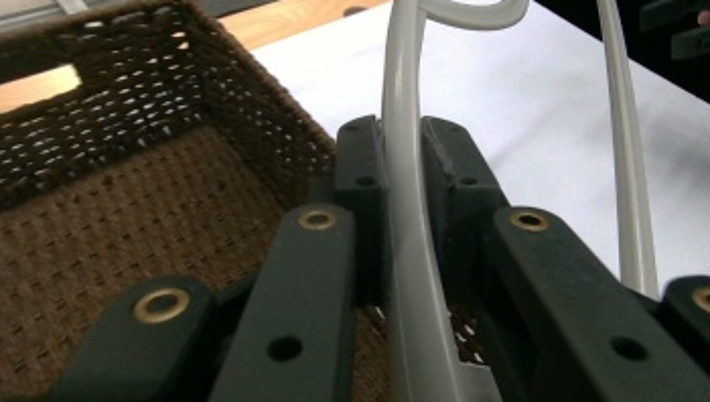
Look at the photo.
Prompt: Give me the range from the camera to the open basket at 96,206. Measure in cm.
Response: Estimated at 34.5 cm.

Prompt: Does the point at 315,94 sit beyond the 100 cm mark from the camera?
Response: No.

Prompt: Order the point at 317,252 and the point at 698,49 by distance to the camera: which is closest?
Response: Should be the point at 317,252.

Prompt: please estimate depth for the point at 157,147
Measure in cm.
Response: Roughly 38.6 cm from the viewpoint.

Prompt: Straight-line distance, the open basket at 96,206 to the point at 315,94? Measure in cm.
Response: About 22.7 cm apart.

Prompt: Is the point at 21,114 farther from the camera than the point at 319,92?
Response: No.

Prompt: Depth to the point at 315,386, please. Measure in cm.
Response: The depth is 4.9 cm.

